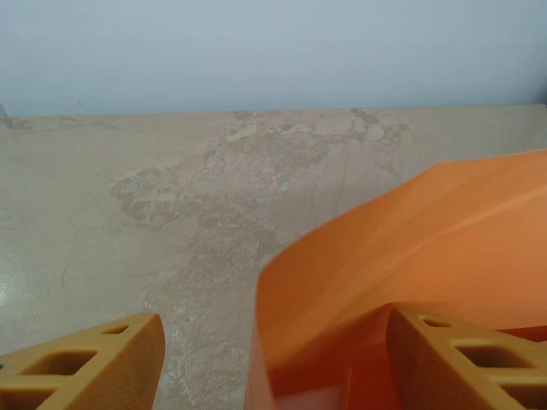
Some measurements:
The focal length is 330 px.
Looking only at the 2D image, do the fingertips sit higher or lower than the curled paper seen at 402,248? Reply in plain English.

The fingertips are lower in the 2D image.

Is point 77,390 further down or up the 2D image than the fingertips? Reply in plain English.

Point 77,390 is further down in the 2D image.

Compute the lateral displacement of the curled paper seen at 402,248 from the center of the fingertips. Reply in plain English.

3.3 centimeters right to line up with the curled paper seen at 402,248.

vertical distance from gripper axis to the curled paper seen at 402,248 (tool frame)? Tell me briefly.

Nudge it 2.5 centimeters up.

